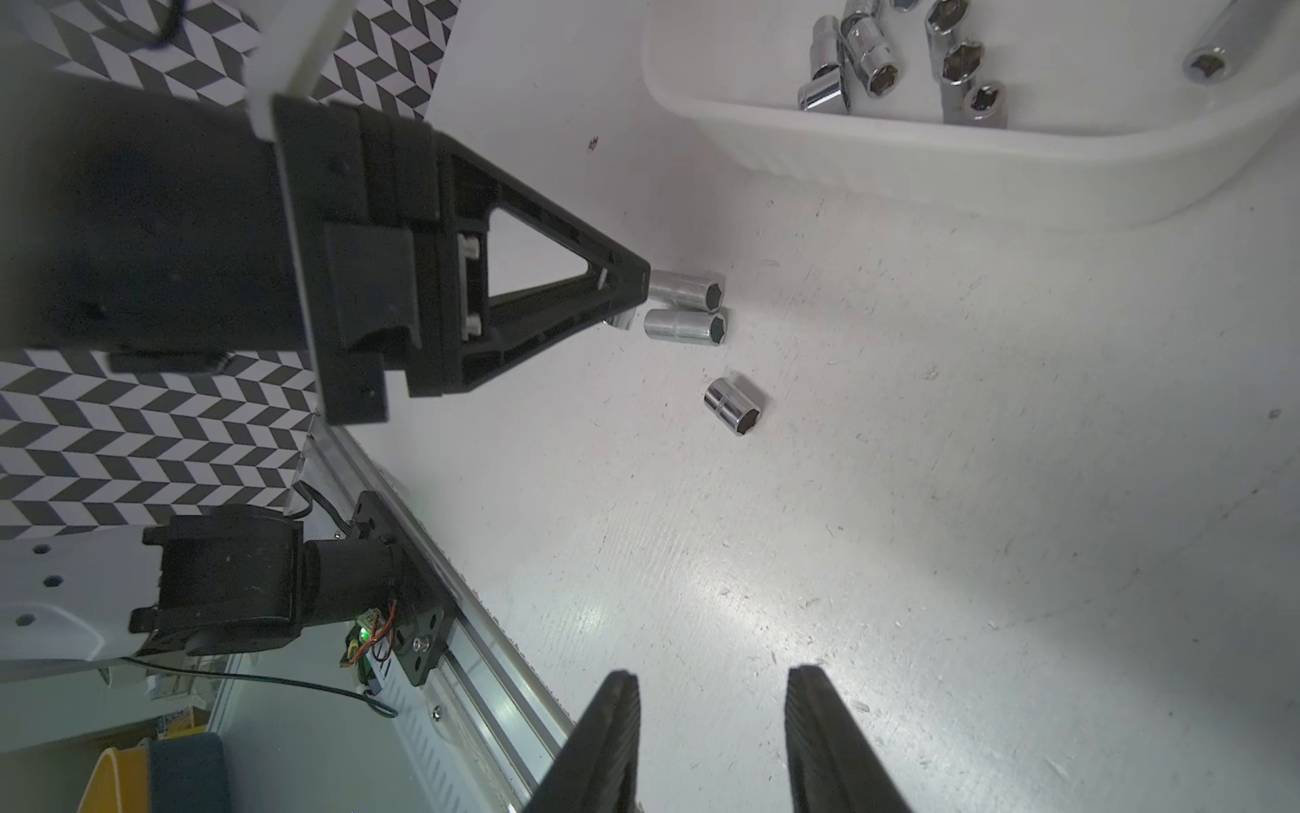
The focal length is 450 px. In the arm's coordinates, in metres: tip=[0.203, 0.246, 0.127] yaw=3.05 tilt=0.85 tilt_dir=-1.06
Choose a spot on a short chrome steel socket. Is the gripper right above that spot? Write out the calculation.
Short chrome steel socket: pixel (986, 97)
Where the gripper would land: (833, 603)
Gap right in the picture ≈ 0.072 m
Gap up in the picture ≈ 0.178 m
Picture right, in the arm's axes = (cos(yaw), sin(yaw)) = (cos(3.05), sin(3.05)) = (-0.996, 0.091)
Picture up, in the arm's axes = (-sin(yaw), cos(yaw)) = (-0.091, -0.996)
Move = gap right × picture right + gap up × picture up = 0.072 × (-0.996, 0.091) + 0.178 × (-0.091, -0.996) = (-0.088, -0.171) m
Goal = tip + move = (0.203, 0.246) + (-0.088, -0.171) = (0.115, 0.075) m
Length of the move = √((-0.088)² + (-0.171)²) = 0.192 m
Lined up (within 0.02 m)? 0.192 ≥ 0.02, so no
